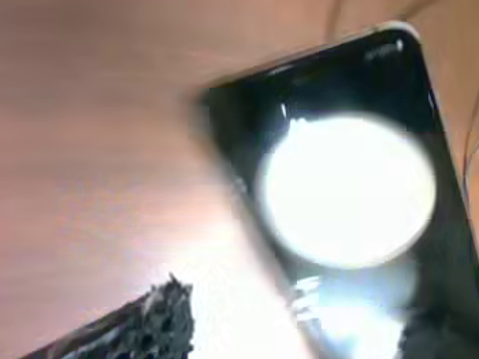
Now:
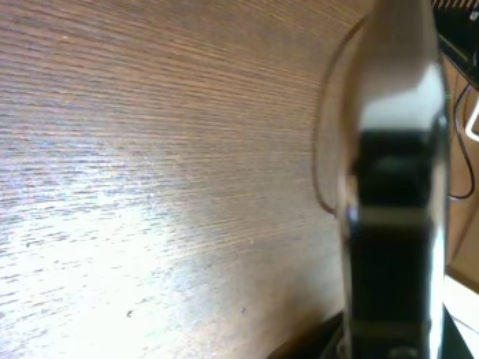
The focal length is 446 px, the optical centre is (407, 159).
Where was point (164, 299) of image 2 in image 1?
[225, 338]
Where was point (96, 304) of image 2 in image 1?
hidden
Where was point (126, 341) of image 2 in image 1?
out of view
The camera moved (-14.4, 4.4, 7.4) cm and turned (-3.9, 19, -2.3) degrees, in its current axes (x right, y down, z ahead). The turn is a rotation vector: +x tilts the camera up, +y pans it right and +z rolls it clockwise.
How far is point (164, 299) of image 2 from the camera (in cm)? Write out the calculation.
Match in image 1: (225, 338)
Lens distortion: small
With the camera's turn undone = (225, 338) rotated by (3.9, -19, 2.3) degrees = (17, 328)
Parallax in x = 17 - 164 = -147 px
Pixels from centre = 17 - 407 = -390 px
Depth = (focal length * move right - pixels from centre * move ahead) / parallax = (446 * (-14.4) - (-390) * 7.4) / (-147) = (-6422.4 - (-2886)) / (-147) = -3536.4 / (-147) = 24.1 cm
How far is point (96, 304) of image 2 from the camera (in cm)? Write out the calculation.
Match in image 1: hidden, so can't triangulate
Estimated depth: about 20.1 cm
